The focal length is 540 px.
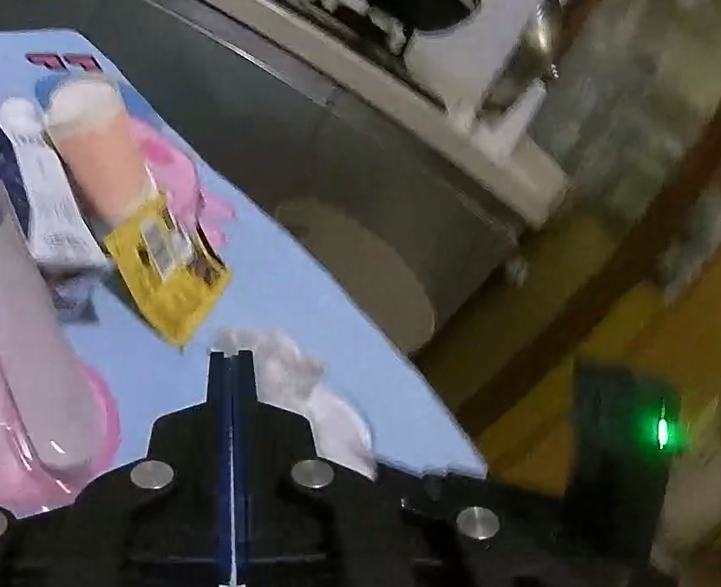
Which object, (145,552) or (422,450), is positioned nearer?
(145,552)

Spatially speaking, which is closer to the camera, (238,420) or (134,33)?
(238,420)

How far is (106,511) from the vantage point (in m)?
0.066

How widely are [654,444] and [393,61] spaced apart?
2.704 feet

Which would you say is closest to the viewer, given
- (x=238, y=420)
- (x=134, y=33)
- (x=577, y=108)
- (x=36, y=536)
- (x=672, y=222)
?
(x=36, y=536)

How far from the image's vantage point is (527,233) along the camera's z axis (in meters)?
0.867

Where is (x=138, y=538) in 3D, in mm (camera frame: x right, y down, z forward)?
(-29, 36, 66)

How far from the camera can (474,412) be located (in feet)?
2.484

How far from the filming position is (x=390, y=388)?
1.399 feet

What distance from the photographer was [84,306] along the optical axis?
0.273 m

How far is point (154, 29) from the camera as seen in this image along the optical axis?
0.665 meters

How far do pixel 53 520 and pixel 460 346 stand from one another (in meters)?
0.841

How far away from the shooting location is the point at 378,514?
0.074m

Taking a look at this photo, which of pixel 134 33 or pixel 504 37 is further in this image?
pixel 504 37

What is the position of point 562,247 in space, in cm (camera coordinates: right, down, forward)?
(31.0, -6.0, 76.7)

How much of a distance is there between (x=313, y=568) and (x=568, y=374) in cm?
66.2

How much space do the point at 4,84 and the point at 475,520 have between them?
17.94 inches

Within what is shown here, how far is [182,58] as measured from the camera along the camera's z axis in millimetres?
689

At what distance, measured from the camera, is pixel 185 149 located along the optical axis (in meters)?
0.460

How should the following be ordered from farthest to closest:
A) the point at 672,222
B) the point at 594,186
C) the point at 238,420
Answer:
the point at 594,186 → the point at 672,222 → the point at 238,420

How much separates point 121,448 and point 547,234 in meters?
0.746

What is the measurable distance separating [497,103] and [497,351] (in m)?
0.406

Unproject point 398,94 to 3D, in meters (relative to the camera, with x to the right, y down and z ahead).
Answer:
(0.062, -0.274, 0.711)
